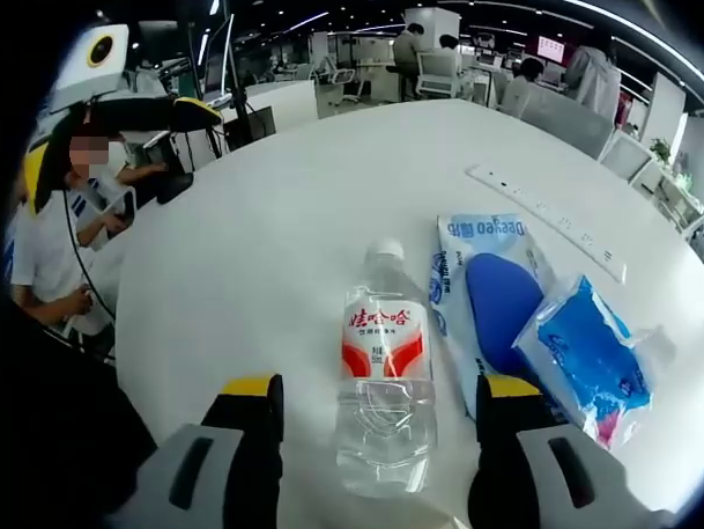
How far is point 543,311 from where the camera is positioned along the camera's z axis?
118mm

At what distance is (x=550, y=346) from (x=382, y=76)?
4.54 m

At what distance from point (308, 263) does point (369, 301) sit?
12.3cm

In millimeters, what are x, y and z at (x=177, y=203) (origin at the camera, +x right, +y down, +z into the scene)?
(-357, -123, 391)

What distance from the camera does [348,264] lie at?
245 millimetres

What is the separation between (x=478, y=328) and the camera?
6.72 inches

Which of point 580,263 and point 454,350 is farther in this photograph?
point 580,263

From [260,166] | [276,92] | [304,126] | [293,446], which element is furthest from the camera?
[276,92]

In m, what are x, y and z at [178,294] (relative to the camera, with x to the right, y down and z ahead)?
(-0.211, 0.035, 0.239)

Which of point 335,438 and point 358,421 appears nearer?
point 358,421

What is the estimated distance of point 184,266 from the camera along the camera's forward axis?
0.27 m

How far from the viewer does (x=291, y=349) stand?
0.19 metres

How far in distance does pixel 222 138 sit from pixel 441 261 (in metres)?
1.93

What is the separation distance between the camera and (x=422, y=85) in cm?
239.0

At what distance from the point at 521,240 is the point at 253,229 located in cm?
32.2

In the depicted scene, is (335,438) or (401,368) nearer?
(401,368)

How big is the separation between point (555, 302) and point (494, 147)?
0.46 metres

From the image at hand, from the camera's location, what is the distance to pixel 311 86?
168.8cm

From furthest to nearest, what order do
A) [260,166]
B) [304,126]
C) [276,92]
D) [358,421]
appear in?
[276,92] → [304,126] → [260,166] → [358,421]

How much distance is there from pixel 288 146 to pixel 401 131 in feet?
0.84

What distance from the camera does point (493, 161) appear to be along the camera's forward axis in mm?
382

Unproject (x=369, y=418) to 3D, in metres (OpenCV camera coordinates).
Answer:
(0.007, 0.077, 0.105)

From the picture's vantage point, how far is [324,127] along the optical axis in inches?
21.51
